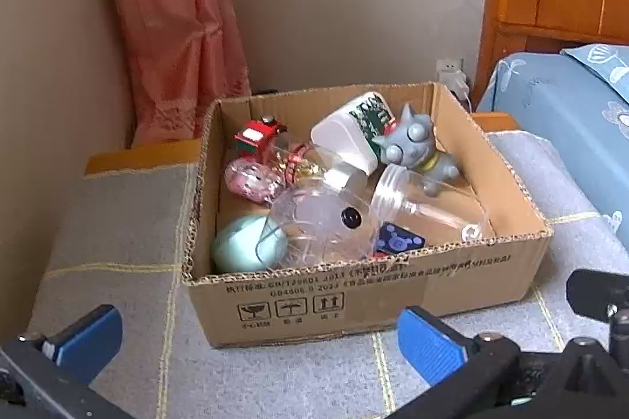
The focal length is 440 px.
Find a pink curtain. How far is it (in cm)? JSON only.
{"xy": [172, 7], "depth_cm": 74.7}
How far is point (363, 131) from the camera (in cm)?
38.6
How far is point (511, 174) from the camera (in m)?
0.301
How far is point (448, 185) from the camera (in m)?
0.387
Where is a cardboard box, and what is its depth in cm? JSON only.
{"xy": [371, 291], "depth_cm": 26.8}
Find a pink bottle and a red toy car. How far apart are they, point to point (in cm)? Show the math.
Pink bottle: pixel (251, 180), depth ≈ 38.5 cm
Red toy car: pixel (260, 133), depth ≈ 39.8 cm
Offset across the image ≈ 4.5 cm
Depth offset = 39.8 − 38.5 = 1.3 cm
Total distance = √(offset across the image² + depth offset²) = √(4.5² + 1.3²) = 4.7 cm
